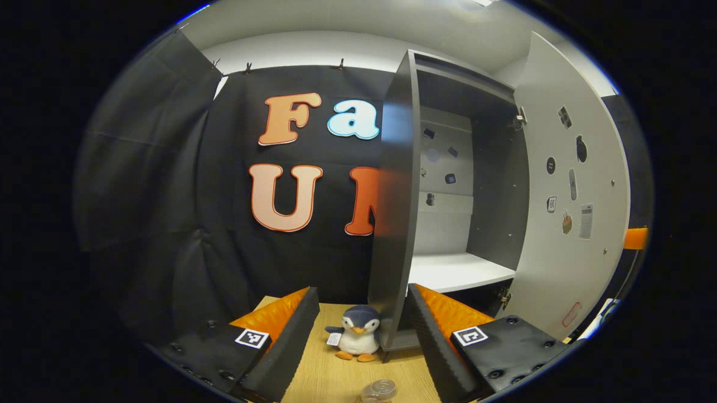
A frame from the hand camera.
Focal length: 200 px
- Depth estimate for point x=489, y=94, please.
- Approx. 388 millimeters.
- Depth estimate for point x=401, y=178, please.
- Approx. 387 millimeters.
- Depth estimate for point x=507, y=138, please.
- Approx. 446 millimeters.
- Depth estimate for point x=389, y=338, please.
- Approx. 333 millimeters.
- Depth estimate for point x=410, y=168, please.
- Approx. 338 millimeters.
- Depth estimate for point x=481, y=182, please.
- Approx. 599 millimeters.
